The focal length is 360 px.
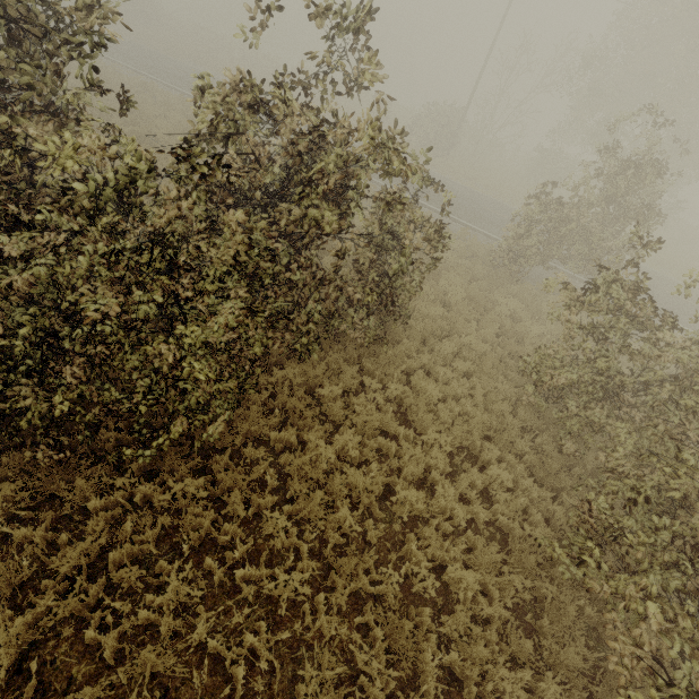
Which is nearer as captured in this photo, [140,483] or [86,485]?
[86,485]

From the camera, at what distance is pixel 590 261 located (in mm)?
13727

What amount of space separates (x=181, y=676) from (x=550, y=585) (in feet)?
16.7

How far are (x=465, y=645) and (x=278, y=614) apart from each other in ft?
8.00

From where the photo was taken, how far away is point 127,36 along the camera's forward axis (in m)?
32.7

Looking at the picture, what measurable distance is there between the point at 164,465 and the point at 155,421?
82 cm

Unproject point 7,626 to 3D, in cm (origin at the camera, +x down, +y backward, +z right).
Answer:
(302, -402, -374)

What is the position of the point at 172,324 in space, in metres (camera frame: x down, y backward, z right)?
(-0.33, -4.71, -2.28)

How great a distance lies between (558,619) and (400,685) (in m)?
2.51

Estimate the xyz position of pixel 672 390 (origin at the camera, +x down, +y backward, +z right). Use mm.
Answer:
(662, -5738, 5183)

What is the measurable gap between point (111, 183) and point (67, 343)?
233cm

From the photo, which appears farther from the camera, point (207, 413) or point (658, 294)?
point (658, 294)

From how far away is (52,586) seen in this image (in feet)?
14.1

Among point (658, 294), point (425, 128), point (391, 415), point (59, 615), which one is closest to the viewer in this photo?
point (59, 615)

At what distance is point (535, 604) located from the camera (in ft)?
18.3

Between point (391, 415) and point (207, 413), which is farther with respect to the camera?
point (391, 415)

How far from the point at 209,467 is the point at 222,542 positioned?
1248mm

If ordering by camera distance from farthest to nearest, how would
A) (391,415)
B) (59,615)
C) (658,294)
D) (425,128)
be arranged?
(425,128) > (658,294) > (391,415) > (59,615)

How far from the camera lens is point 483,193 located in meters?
23.3

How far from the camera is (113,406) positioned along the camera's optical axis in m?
4.88

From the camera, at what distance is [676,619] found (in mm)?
4117

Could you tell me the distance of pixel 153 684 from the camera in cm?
394

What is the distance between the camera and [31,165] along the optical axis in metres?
4.82
